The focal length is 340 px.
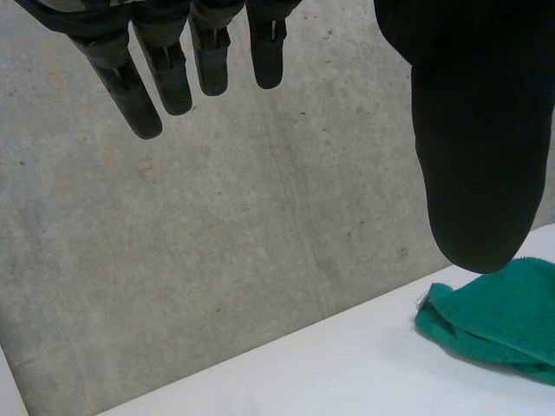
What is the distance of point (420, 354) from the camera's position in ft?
1.629

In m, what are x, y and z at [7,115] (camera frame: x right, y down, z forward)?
(-0.463, -0.163, 0.577)

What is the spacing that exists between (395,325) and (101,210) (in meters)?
0.567

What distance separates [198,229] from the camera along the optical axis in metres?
0.657

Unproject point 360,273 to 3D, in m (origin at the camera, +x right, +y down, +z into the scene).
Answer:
(0.178, 0.136, 0.738)

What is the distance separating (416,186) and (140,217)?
588mm

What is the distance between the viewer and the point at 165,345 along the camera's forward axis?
0.647 m

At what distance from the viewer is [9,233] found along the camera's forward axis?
58.3 cm

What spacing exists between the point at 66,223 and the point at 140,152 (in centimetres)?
18.2

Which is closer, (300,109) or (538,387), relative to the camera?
(538,387)

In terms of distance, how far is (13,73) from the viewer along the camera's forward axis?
577 millimetres

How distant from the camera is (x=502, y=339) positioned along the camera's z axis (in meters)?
0.411

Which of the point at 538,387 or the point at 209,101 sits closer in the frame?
the point at 538,387

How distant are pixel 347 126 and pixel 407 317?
400 mm

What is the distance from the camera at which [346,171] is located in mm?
726

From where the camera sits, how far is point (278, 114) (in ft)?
2.260

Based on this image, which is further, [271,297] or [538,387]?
[271,297]

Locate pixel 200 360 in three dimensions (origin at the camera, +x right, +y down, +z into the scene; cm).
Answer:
(-15.2, 29.2, 66.3)

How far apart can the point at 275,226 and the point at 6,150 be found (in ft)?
1.618

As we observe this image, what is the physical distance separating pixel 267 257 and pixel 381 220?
0.869 feet

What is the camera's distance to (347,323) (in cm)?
66.4
